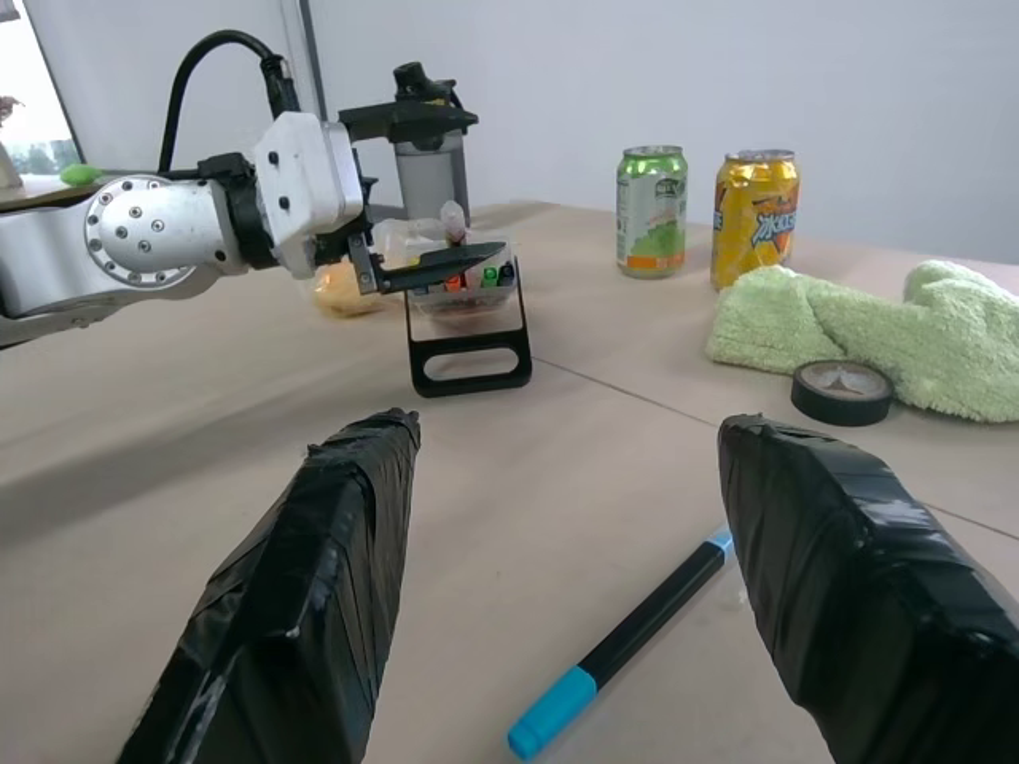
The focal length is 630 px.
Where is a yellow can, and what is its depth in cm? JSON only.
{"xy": [758, 182], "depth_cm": 44.3}
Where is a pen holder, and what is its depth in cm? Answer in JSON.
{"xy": [480, 317], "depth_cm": 40.1}
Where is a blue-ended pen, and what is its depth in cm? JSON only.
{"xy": [575, 691], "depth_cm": 19.8}
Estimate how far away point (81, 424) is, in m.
0.403
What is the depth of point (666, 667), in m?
0.209
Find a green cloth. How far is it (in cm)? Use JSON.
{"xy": [946, 343], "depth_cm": 31.3}
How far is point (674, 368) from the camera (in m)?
0.393
